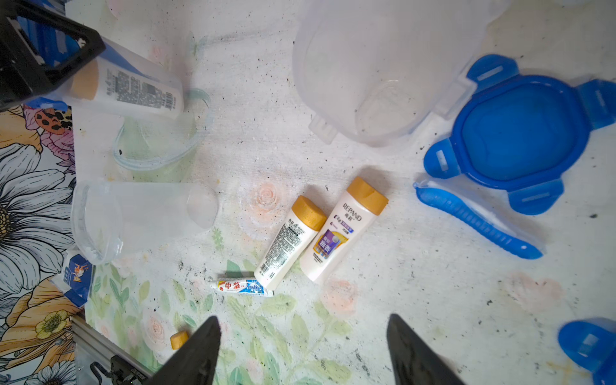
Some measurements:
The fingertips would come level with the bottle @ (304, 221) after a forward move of 15 cm.
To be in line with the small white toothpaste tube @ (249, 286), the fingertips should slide 8 cm to the left.
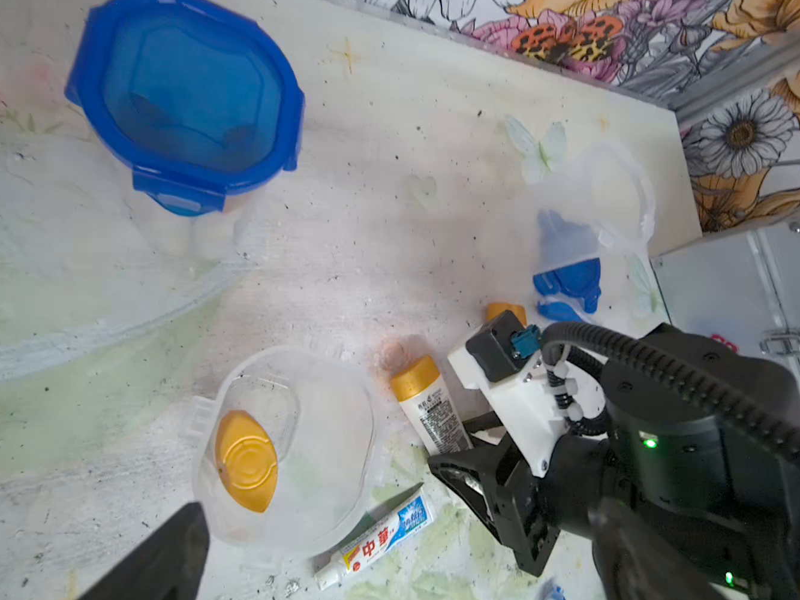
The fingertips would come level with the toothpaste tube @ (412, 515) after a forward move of 15 cm.
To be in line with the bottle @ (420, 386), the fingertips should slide 1 cm to the right.
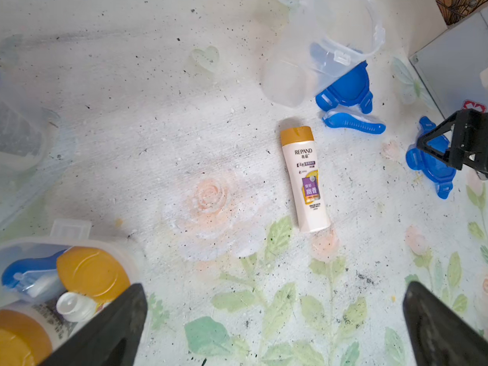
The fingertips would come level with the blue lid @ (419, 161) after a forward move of 31 cm.
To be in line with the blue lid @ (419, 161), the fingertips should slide 23 cm to the right.
